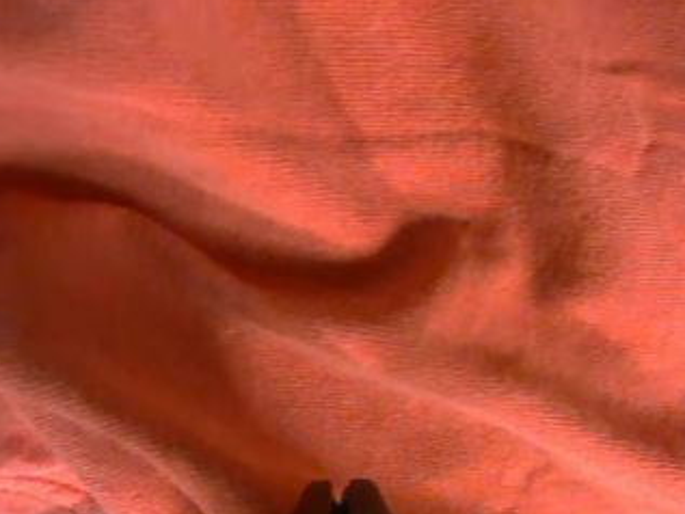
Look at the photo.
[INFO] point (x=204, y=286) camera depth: 12.1cm
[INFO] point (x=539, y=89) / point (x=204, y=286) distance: 6.5cm
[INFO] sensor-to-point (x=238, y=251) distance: 12.1cm
